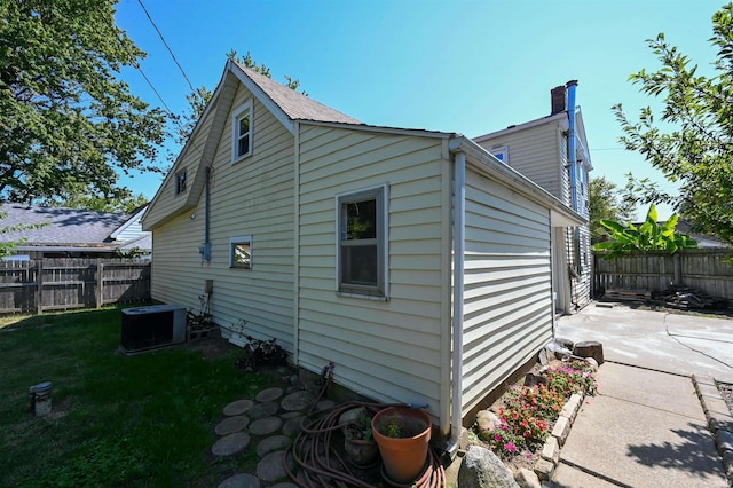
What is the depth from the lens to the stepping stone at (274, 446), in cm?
314.6
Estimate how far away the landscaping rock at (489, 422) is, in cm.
326.6
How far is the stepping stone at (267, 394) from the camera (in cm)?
423.6
